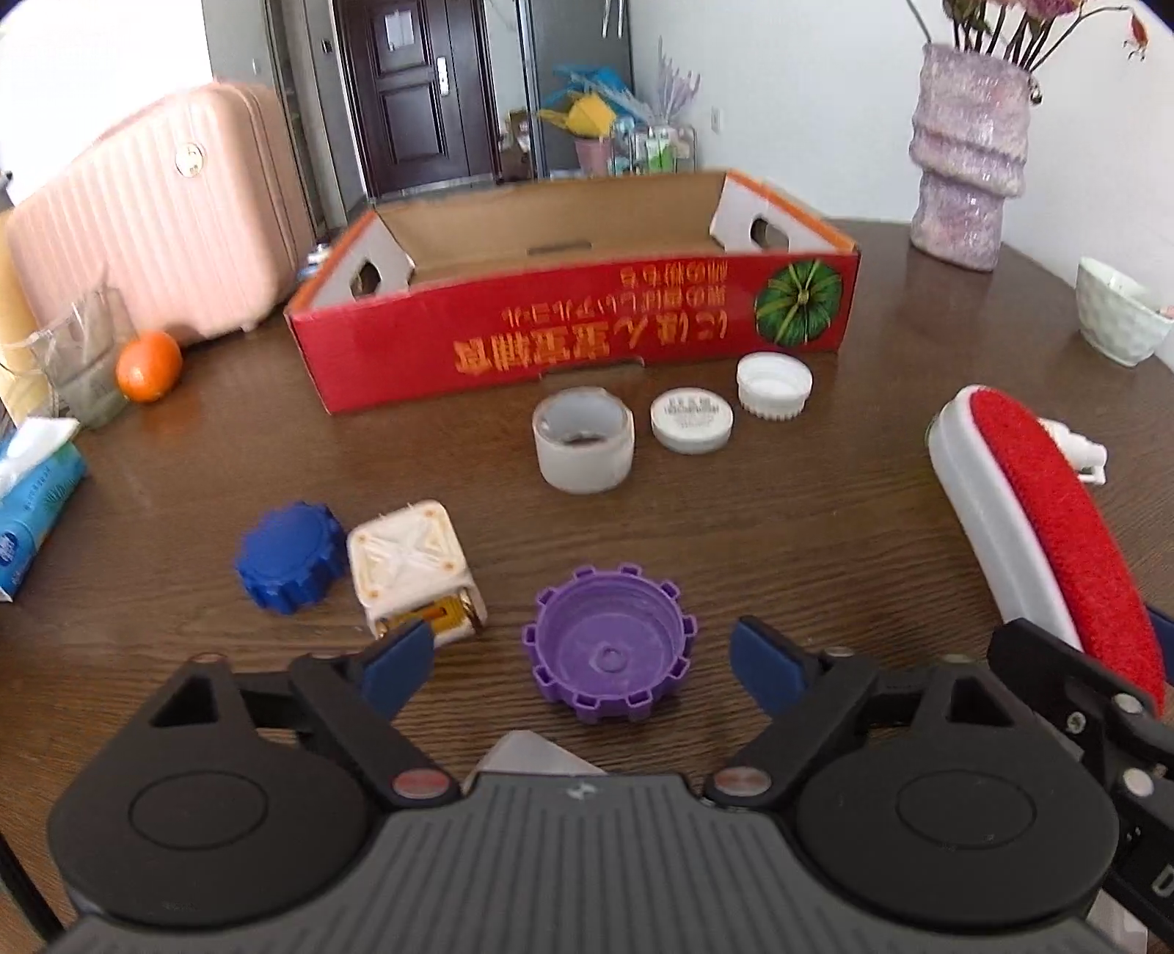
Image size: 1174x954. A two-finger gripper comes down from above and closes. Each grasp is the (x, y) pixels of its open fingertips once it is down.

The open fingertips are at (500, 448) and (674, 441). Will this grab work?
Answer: Yes

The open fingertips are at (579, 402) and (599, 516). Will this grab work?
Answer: Yes

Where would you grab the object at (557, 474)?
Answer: [[517, 459], [655, 447]]

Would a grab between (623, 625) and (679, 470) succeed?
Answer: No

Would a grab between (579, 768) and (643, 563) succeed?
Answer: Yes

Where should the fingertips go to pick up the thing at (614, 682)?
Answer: [[499, 660], [724, 645]]

